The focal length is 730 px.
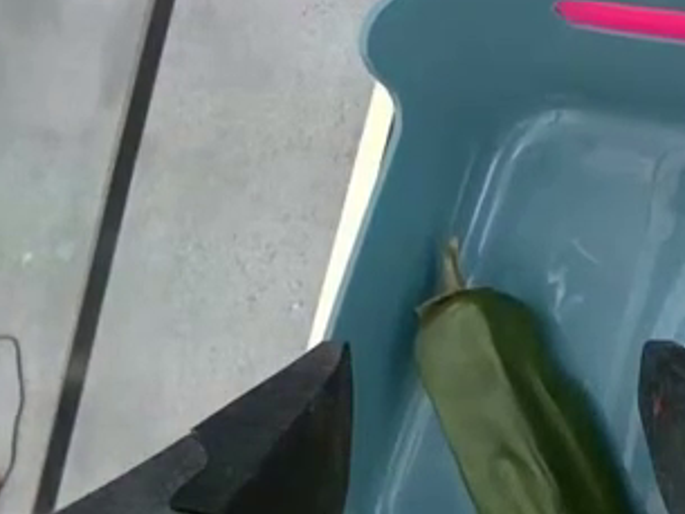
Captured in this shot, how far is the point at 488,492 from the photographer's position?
0.210m

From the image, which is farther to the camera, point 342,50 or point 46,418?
point 46,418

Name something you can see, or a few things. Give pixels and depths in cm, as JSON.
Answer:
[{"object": "long green pod", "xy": [524, 436], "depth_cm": 20.6}]

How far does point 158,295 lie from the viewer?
157.1 cm

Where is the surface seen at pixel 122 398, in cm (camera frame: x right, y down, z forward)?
(-45.7, 29.7, 159.4)

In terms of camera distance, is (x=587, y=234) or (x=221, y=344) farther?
(x=221, y=344)

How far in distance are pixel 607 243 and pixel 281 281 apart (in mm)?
1168

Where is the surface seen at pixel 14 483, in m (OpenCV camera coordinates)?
(-0.748, 0.523, 1.770)

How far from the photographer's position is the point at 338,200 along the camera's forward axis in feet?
4.351

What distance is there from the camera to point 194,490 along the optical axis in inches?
2.58

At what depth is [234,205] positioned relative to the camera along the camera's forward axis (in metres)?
1.475

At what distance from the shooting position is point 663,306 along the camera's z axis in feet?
0.710

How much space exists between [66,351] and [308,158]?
76.3cm

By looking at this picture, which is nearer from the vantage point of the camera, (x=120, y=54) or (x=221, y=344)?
(x=221, y=344)

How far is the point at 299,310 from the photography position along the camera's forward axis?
1346mm

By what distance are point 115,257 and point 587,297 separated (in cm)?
154.4

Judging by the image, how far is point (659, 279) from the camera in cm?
21.8

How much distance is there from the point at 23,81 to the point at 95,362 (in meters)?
0.798
